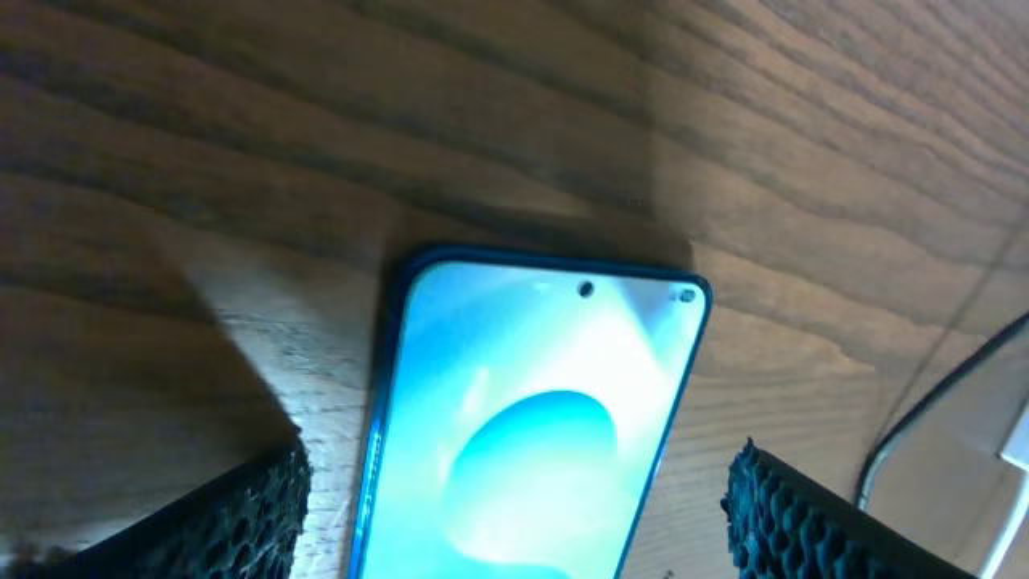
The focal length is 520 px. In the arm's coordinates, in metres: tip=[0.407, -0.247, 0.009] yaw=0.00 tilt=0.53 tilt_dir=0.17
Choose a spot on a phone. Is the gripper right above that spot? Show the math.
Phone: at (537, 353)
Where the gripper would land: (479, 433)
Offset right in the picture ≈ 0.013 m
Offset up in the picture ≈ 0.015 m
Picture right, in the arm's axes = (cos(yaw), sin(yaw)) = (cos(0.00), sin(0.00)) = (1.000, 0.000)
Picture up, in the arm's axes = (-sin(yaw), cos(yaw)) = (0.000, 1.000)
Move = offset right · picture right + offset up · picture up = 0.013 · (1.000, 0.000) + 0.015 · (0.000, 1.000) = (0.013, 0.015) m
New position = tip + move = (0.407, -0.247) + (0.013, 0.015) = (0.420, -0.232) m
Length of the move = √(0.013² + 0.015²) = 0.01985 m
Lined up (within 0.02 m)? 0.01985 < 0.02, so yes
